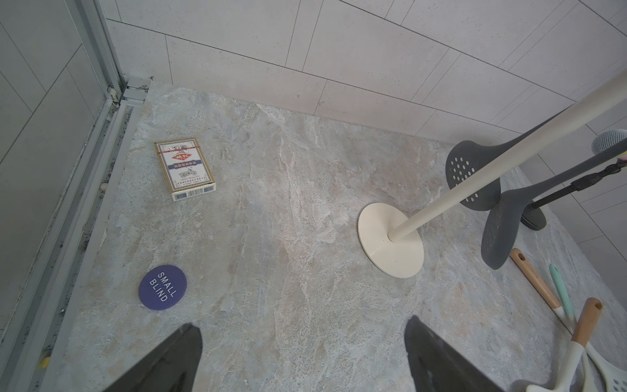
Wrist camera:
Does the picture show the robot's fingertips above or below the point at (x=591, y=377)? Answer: Above
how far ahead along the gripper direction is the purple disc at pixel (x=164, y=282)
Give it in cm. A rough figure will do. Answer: 13 cm
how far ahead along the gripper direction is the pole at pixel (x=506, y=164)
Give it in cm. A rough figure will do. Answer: 16 cm
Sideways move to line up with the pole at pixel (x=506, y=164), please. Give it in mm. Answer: Right 215 mm
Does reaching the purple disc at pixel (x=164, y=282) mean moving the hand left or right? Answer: Left
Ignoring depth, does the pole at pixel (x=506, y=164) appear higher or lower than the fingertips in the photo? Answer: Higher
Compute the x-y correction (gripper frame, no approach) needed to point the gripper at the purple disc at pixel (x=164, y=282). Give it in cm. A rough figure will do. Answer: Left 16 cm, down 10 cm
